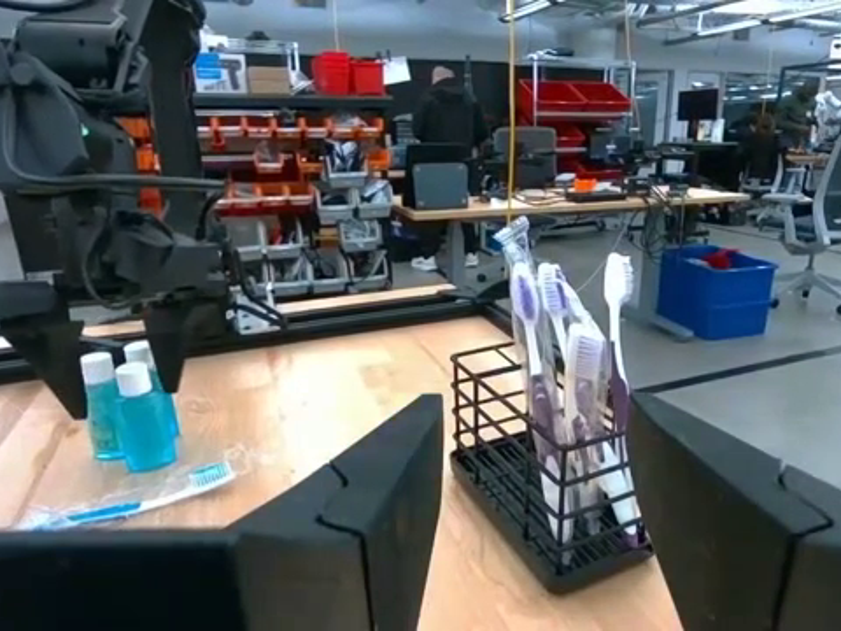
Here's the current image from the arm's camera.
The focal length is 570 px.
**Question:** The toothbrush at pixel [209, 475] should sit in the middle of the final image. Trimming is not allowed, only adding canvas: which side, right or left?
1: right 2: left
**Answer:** 2: left

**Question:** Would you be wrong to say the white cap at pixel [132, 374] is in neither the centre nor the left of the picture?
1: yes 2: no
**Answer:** 1: yes

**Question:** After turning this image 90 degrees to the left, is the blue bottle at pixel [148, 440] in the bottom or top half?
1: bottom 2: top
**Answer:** 1: bottom

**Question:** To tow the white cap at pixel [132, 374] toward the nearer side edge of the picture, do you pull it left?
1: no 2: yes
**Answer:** 2: yes

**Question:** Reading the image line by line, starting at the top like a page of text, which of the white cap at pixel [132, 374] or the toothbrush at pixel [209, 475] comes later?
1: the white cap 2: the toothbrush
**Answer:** 2: the toothbrush

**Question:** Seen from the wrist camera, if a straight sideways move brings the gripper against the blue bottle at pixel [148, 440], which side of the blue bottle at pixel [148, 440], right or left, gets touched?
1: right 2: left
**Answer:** 1: right

